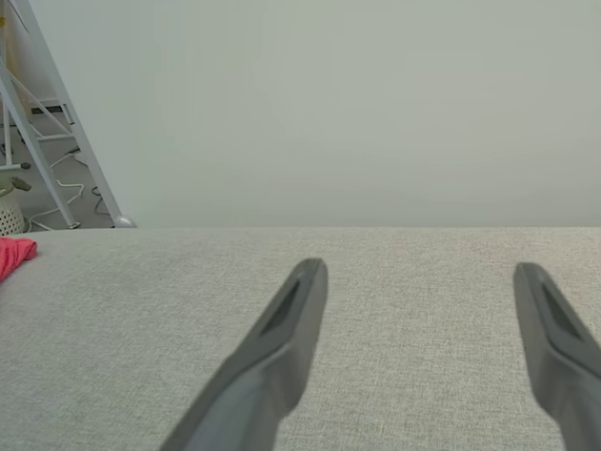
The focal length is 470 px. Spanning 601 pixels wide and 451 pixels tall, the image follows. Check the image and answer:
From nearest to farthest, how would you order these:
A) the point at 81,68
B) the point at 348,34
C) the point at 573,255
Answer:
the point at 573,255 < the point at 348,34 < the point at 81,68

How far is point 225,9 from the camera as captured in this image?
25.75 inches

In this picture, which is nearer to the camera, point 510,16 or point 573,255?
point 573,255

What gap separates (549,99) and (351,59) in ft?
0.835

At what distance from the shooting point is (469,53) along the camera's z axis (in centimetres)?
53.8

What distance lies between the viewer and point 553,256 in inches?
14.57

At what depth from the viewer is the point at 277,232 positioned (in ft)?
1.692

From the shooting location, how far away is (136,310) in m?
0.422

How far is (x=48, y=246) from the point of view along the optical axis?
23.58 inches

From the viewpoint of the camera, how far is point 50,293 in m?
0.480

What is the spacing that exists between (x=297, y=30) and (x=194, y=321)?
41.1cm

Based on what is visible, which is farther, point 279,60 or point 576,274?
point 279,60

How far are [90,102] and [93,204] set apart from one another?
1.015 metres

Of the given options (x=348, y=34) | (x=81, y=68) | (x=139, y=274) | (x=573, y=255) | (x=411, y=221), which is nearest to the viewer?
(x=573, y=255)

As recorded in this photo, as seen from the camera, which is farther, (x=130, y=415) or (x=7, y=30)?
(x=7, y=30)

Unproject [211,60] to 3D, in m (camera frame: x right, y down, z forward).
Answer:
(-0.121, -0.232, 0.701)

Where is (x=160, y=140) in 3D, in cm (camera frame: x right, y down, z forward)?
(-21.9, -13.7, 82.0)

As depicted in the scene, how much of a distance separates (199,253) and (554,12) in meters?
0.462

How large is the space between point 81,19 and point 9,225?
1.006 metres

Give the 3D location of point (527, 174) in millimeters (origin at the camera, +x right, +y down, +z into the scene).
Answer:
(297, -69, 576)

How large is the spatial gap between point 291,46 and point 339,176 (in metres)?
0.190

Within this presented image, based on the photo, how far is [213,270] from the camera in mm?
457

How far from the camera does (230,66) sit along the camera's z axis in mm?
693
